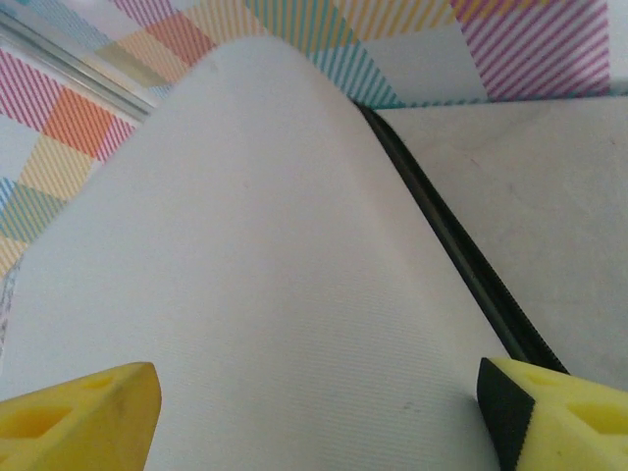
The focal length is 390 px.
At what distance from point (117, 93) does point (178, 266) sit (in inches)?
21.68

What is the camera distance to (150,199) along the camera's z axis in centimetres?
19.1

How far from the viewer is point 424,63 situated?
306 mm

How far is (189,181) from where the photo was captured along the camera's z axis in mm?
178

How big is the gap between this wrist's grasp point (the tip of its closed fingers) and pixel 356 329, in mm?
25

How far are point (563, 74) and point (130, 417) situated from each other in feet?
1.08

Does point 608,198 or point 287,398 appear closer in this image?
point 287,398

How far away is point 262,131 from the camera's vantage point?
6.32 inches

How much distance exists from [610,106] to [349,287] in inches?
10.85

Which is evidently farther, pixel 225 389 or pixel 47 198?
pixel 47 198

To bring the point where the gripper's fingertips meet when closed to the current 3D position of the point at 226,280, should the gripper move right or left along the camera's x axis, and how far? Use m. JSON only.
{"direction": "left", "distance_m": 0.033}

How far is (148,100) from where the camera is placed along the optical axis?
1.906 feet

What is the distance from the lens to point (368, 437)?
0.331ft

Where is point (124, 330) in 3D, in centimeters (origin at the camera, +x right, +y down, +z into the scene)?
(-8.4, 4.2, 17.3)

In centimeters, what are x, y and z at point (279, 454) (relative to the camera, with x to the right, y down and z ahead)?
(-0.9, 6.4, 11.3)

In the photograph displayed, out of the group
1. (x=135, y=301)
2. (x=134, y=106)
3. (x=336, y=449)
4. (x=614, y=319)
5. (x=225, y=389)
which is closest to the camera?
(x=336, y=449)

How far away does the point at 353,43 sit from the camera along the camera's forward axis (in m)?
0.31

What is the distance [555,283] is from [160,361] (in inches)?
9.79

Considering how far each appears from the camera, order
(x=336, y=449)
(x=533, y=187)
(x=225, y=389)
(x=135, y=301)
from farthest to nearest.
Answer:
(x=533, y=187), (x=135, y=301), (x=225, y=389), (x=336, y=449)

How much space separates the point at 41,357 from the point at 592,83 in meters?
0.39

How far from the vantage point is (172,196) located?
182 mm

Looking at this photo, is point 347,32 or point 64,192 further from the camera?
point 64,192

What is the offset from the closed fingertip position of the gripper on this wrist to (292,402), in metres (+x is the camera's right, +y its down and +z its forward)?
(-0.007, 0.015, 0.024)

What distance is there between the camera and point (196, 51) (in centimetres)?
40.7

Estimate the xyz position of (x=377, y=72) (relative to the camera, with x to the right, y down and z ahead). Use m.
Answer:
(0.059, -0.144, 0.335)

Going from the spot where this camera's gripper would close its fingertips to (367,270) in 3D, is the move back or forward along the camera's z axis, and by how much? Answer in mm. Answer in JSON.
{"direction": "forward", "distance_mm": 25}

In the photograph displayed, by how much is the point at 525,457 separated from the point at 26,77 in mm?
788
